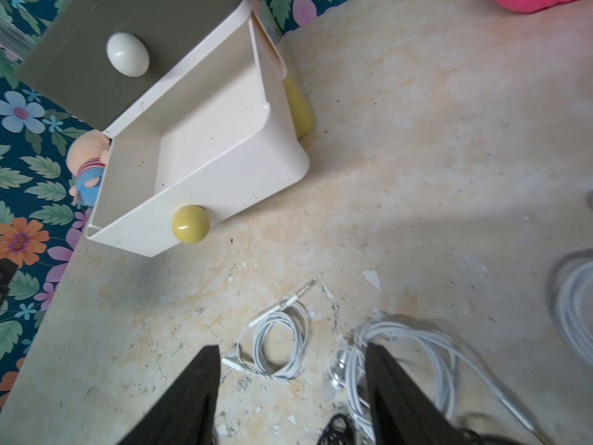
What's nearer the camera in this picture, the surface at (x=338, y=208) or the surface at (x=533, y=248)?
the surface at (x=533, y=248)
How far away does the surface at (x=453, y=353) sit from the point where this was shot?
approx. 17.3 centimeters
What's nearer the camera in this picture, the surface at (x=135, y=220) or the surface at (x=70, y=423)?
the surface at (x=135, y=220)
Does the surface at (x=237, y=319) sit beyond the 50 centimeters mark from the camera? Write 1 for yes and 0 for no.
0
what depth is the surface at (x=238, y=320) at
approx. 26.3 centimeters
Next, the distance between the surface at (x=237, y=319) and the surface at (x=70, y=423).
approx. 29.8 centimeters
